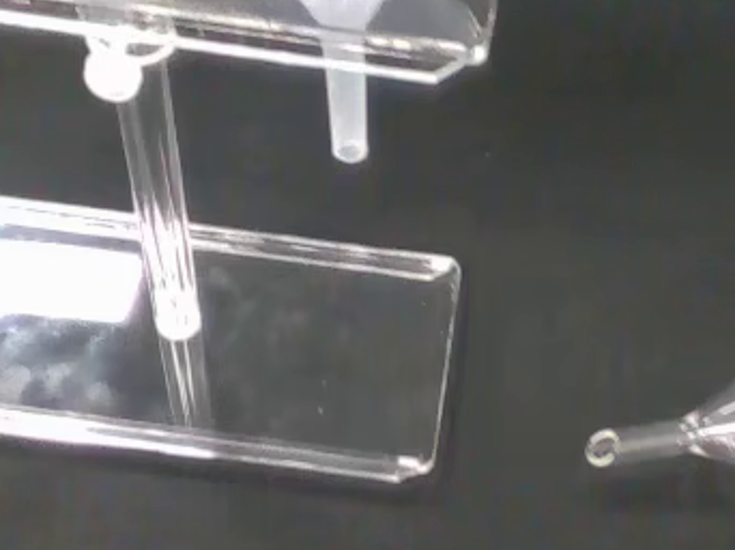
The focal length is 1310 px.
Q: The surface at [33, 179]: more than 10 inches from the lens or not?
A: Yes
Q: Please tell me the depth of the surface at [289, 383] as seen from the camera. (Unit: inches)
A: 18.6 inches, roughly.
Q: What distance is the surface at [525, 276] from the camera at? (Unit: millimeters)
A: Approximately 507 millimeters.
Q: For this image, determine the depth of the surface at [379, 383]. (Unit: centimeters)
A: Estimated at 47.3 centimeters.
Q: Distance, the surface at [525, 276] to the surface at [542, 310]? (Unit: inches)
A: About 0.7 inches, straight-line.
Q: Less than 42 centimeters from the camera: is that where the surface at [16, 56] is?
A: No
